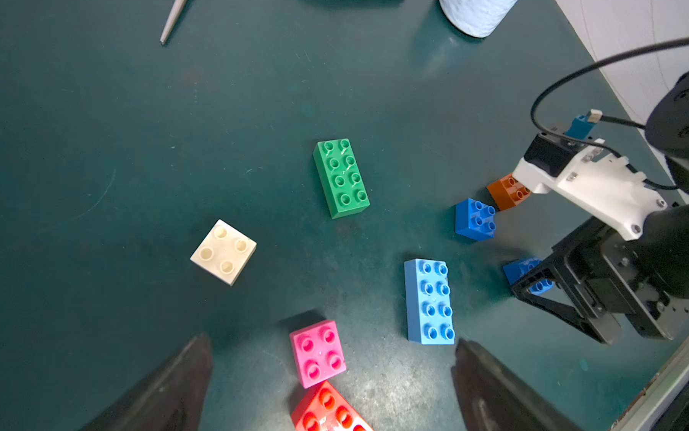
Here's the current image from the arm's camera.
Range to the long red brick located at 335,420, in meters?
It's about 0.17 meters away.
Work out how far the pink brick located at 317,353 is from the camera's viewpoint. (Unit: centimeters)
It's about 18 centimeters away.
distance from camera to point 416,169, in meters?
Looks like 0.28 meters.
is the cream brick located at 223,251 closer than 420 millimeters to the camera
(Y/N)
Y
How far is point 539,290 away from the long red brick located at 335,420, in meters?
That's roughly 0.22 meters.
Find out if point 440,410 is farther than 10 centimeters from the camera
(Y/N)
Y
